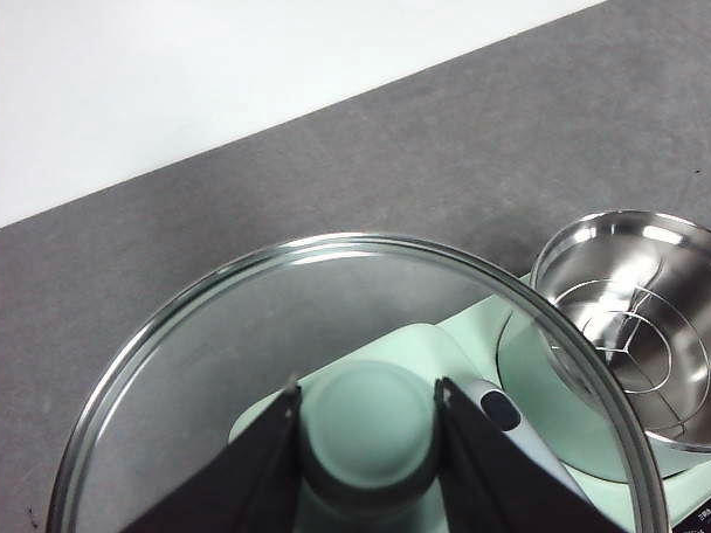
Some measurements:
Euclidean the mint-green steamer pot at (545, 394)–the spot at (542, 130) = 36.7 cm.
